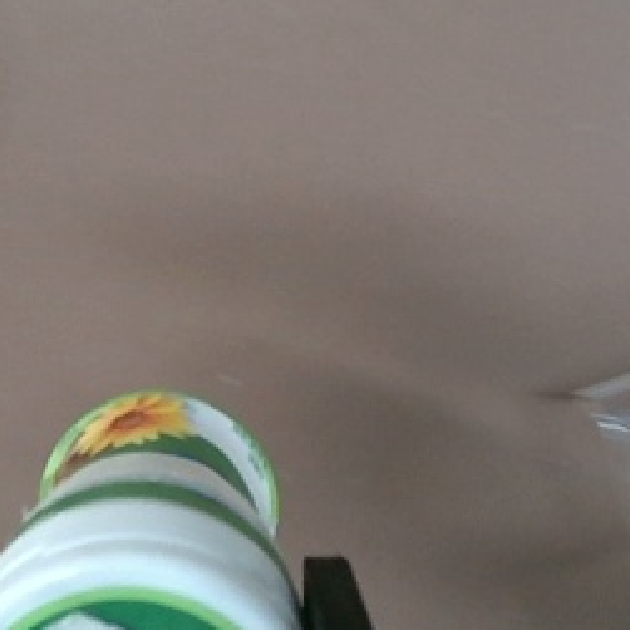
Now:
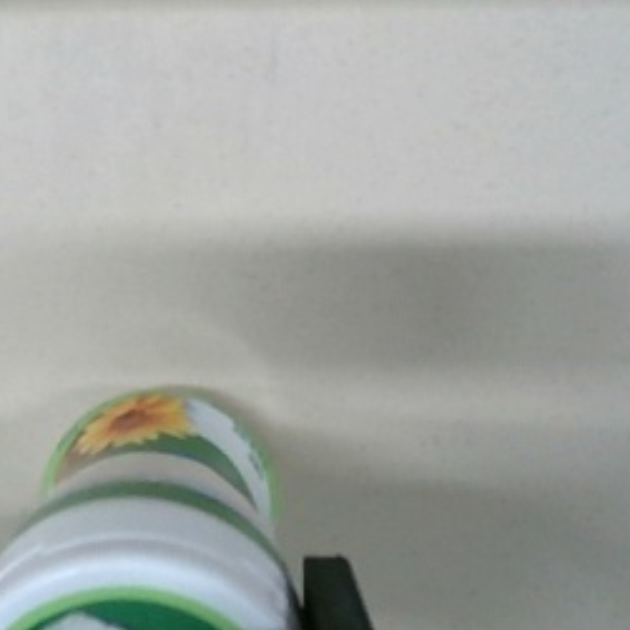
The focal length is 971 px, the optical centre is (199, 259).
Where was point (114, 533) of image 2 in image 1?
moved
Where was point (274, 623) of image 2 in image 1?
moved
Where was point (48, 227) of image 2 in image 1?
out of view
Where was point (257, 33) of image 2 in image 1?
out of view
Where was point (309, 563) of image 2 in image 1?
on the gripper
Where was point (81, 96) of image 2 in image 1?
out of view
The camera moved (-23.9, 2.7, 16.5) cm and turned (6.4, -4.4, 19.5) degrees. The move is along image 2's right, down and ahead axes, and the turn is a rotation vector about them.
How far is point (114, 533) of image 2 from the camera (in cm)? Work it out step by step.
Match in image 1: it moved, so can't triangulate
Estimated depth ≈ 14.0 cm
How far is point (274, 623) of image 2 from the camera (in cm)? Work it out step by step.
Match in image 1: it moved, so can't triangulate
Estimated depth ≈ 13.4 cm
